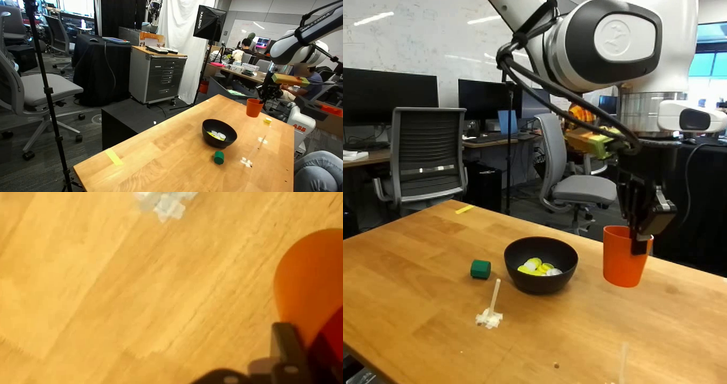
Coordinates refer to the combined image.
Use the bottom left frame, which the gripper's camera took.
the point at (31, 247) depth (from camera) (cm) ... 38.0
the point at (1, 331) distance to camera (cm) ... 41.4
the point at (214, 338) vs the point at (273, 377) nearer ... point at (273, 377)
